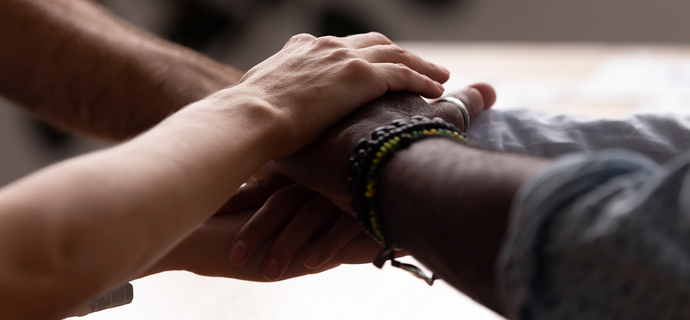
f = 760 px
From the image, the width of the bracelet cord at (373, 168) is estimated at 7.5 cm.
